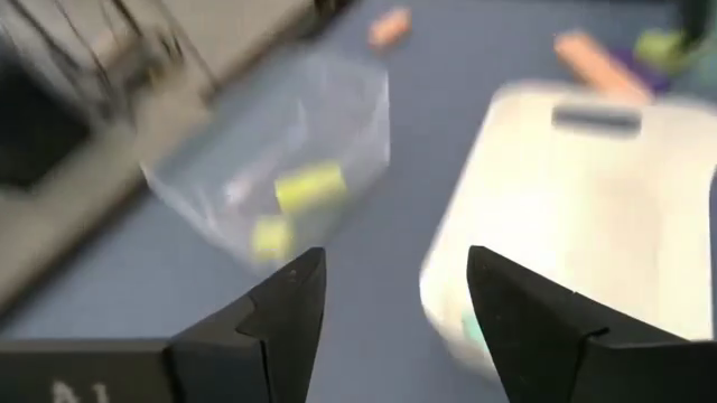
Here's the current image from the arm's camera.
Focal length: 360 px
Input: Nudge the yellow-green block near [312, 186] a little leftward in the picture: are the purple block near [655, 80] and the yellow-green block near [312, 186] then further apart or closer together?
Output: Further apart
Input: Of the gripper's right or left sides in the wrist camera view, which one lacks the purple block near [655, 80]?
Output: Left
